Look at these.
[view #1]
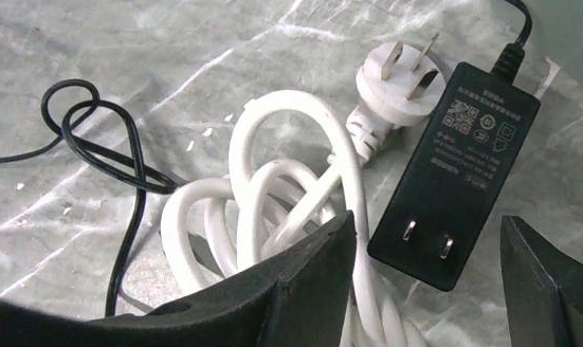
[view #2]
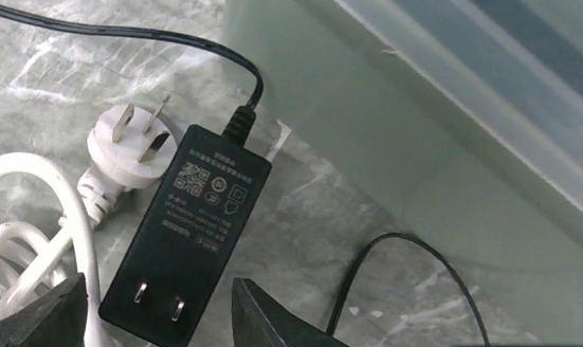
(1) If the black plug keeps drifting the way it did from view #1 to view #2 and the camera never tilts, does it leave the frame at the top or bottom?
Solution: bottom
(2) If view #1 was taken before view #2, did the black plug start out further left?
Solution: no
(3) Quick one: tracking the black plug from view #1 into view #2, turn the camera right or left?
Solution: left
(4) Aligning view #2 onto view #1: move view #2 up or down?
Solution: up
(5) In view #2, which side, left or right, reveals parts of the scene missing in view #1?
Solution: right
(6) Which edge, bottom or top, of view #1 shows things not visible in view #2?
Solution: bottom
